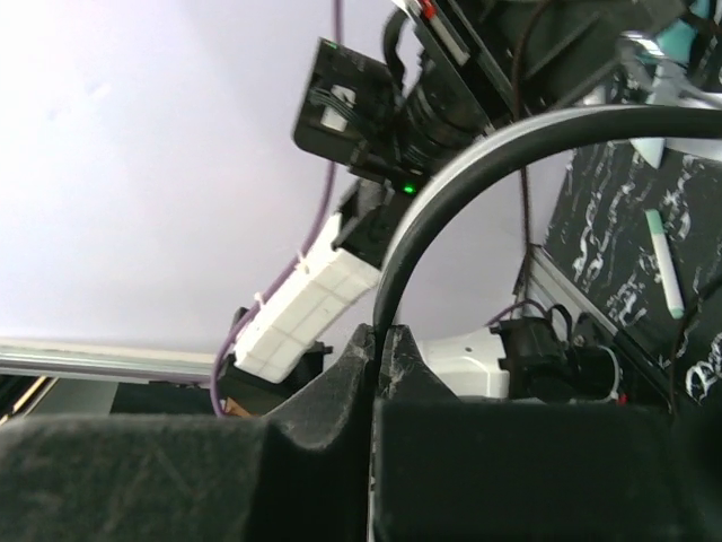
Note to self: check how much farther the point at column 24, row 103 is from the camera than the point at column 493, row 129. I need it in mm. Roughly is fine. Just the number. 431
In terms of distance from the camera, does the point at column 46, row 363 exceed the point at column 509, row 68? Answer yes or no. Yes.
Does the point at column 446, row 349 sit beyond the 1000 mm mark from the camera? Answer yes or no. No.
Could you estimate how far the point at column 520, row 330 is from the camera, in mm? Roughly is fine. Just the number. 521
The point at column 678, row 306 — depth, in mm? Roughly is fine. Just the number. 446
